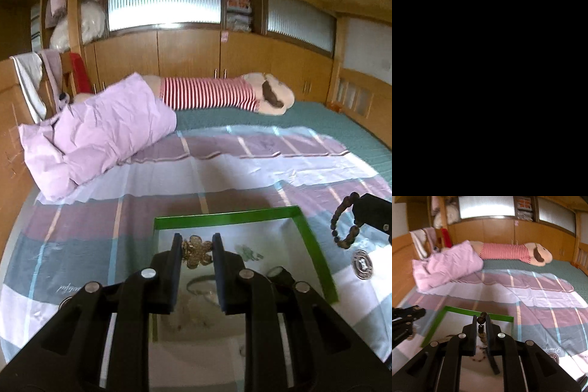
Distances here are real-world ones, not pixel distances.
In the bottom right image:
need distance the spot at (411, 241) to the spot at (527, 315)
919 millimeters.
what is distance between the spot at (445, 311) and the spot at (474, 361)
232 millimeters.
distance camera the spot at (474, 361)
243 millimeters.
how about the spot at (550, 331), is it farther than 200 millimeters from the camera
Yep.
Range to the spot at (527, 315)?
375 millimeters.
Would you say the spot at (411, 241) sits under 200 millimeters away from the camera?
Nope.
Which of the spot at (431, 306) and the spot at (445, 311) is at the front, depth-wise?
The spot at (445, 311).
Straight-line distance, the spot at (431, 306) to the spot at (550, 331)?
598 millimeters.
